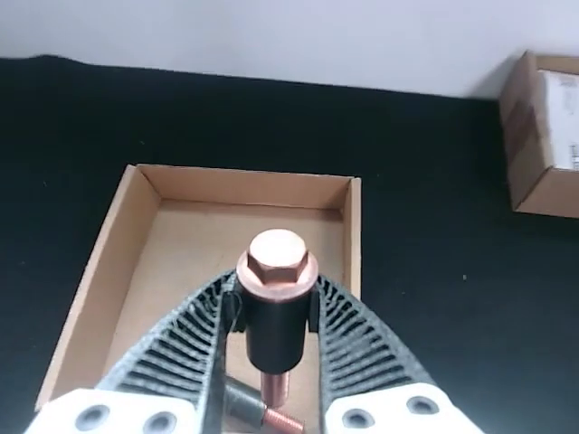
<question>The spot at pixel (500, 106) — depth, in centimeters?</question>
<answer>about 34.4 cm</answer>
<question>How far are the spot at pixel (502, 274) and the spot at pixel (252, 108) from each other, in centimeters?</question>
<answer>about 23.4 cm</answer>
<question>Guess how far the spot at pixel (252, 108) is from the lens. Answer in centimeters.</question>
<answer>about 35.9 cm</answer>
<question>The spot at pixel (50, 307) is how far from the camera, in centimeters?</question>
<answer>about 27.0 cm</answer>
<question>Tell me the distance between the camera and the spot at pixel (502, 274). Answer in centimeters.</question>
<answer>about 27.6 cm</answer>
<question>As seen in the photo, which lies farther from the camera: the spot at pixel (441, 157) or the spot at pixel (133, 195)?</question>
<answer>the spot at pixel (441, 157)</answer>
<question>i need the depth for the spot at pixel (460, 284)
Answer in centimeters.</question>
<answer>about 27.3 cm</answer>
